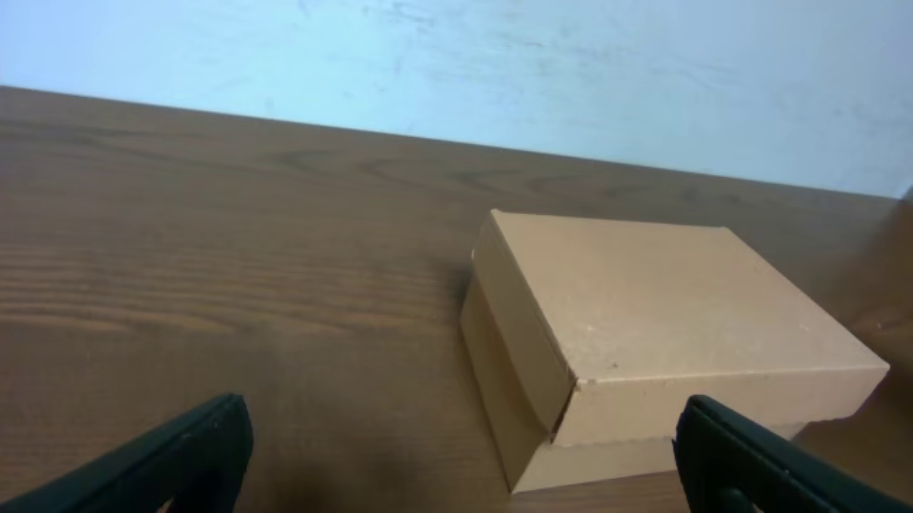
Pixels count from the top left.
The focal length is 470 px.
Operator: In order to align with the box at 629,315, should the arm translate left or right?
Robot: right
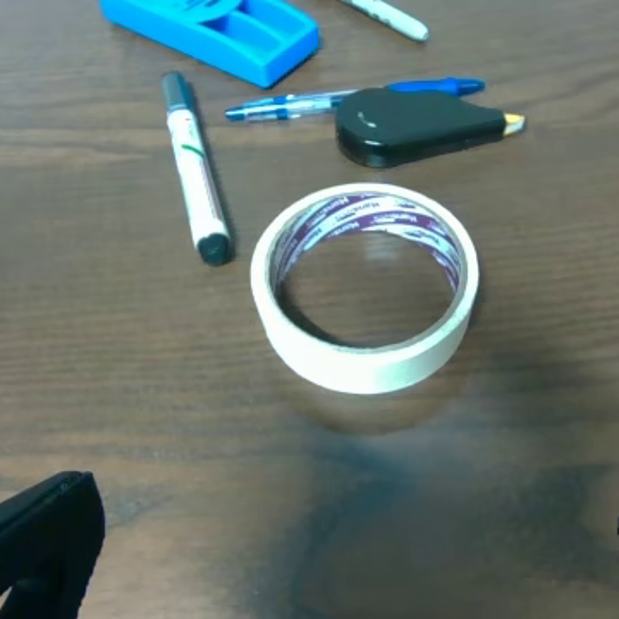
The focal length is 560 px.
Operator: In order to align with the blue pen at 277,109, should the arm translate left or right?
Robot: left
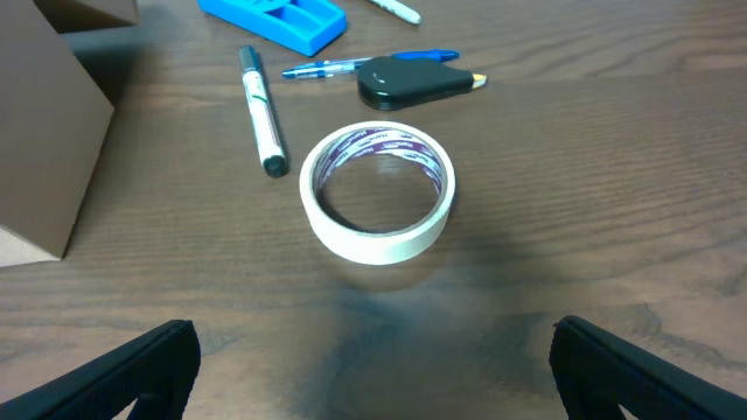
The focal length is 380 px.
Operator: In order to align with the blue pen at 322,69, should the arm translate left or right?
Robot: left
